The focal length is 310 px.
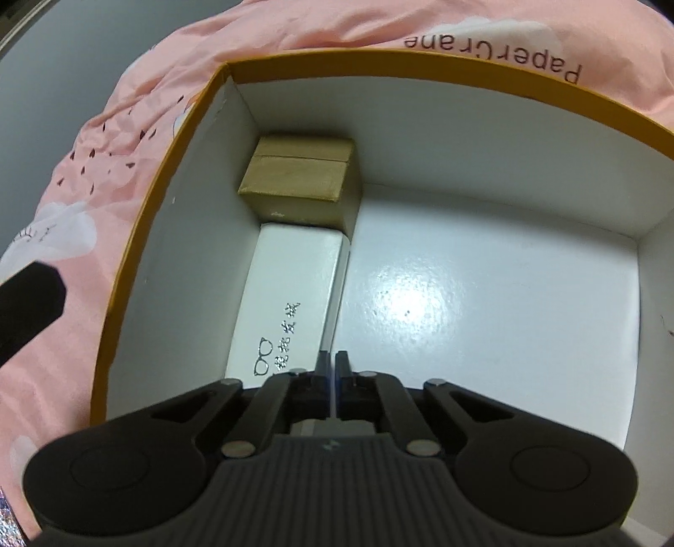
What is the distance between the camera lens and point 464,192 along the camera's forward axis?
193 mm

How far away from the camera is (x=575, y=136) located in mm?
110

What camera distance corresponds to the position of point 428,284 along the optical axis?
19.2 cm

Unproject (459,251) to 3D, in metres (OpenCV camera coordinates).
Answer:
(0.082, -0.021, 0.193)

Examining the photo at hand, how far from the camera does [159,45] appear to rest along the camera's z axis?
30.6cm

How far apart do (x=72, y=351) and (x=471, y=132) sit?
0.28 metres

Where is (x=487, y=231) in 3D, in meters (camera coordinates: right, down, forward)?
(0.104, -0.035, 0.192)

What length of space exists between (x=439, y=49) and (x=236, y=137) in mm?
216

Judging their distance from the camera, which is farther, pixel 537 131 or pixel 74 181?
pixel 74 181

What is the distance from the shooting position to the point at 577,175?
0.446 feet

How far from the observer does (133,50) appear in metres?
0.82

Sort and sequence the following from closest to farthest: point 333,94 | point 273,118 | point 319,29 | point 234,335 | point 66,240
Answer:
point 333,94 < point 273,118 < point 234,335 < point 66,240 < point 319,29

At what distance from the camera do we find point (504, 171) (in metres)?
0.16

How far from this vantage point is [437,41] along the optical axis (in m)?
0.21

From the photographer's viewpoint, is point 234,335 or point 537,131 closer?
point 537,131

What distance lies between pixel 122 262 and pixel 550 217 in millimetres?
252

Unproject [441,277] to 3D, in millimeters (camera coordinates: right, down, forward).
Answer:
(69, -4, 192)

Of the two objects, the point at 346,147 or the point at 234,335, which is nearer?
the point at 346,147

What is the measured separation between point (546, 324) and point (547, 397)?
0.05 m

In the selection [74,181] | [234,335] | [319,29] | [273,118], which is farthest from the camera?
[74,181]

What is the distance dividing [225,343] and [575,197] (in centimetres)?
24.0

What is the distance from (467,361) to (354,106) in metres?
0.16

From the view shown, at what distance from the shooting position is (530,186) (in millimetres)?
164
